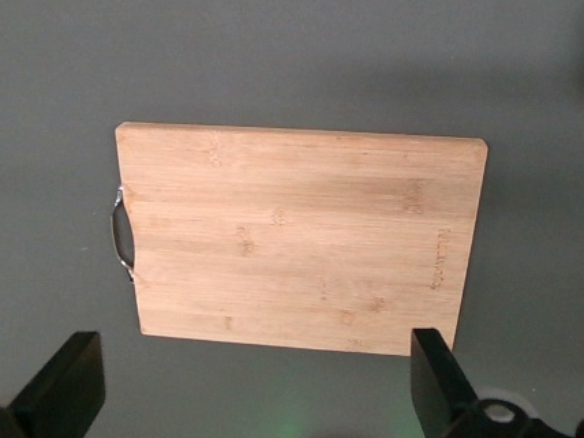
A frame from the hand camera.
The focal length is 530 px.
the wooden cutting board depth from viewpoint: 0.504 meters
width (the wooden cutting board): 0.322 meters
